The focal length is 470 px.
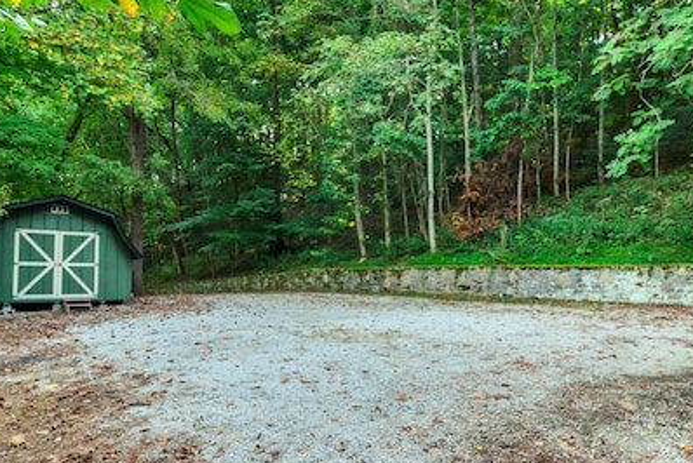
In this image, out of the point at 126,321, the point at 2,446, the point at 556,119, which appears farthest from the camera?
the point at 556,119

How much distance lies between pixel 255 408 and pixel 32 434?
1389mm

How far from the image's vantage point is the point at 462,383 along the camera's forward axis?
3.75 metres

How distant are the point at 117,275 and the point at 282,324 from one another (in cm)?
581

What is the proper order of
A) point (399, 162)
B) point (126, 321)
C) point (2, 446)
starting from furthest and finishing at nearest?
point (399, 162), point (126, 321), point (2, 446)

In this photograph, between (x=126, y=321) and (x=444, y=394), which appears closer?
(x=444, y=394)

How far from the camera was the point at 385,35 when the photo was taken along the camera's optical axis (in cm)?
1098

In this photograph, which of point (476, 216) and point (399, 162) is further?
point (399, 162)

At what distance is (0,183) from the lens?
1039 cm

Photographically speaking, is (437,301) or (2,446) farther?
(437,301)

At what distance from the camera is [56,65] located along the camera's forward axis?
9010mm

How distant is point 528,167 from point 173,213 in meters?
11.5

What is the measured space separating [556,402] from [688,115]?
1206cm

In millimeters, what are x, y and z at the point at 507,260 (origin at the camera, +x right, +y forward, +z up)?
(3646, 10399, -654)

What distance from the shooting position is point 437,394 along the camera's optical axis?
3522 millimetres

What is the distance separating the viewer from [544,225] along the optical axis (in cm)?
1075

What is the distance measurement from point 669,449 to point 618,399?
2.50 ft

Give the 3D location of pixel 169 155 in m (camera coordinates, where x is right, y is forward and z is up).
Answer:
(-7.11, 19.33, 3.05)

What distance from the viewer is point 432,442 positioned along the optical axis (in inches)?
107

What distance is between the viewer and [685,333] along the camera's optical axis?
18.1 ft

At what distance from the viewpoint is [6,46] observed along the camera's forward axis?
8252mm

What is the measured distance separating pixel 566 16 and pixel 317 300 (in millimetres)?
10388

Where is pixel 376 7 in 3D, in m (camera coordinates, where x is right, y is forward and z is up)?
(0.89, 13.14, 6.25)
